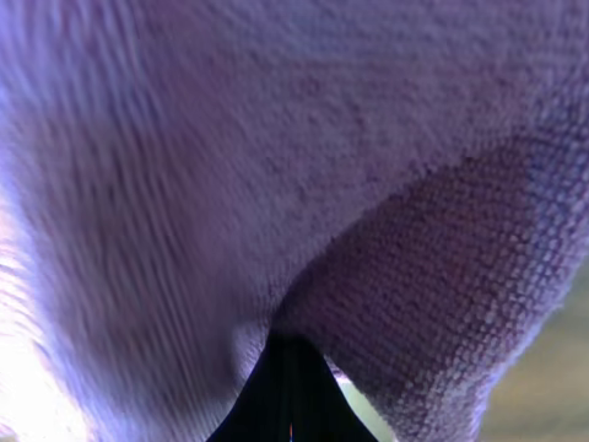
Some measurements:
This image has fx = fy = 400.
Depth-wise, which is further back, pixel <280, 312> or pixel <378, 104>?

From the camera's viewpoint, the farther of pixel <280, 312> and pixel <378, 104> is pixel <280, 312>.

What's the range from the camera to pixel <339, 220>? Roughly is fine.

The distance between the lens and pixel <339, 220> is 0.08 m.

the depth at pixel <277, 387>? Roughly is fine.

The estimated depth of pixel <277, 387> from the camera is 0.07 m.

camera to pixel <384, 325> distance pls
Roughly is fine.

Pixel <384, 325> sits 0.08 m from the camera.

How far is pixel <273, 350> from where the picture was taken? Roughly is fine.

Measured from the camera, pixel <273, 350> is 0.08 m away.

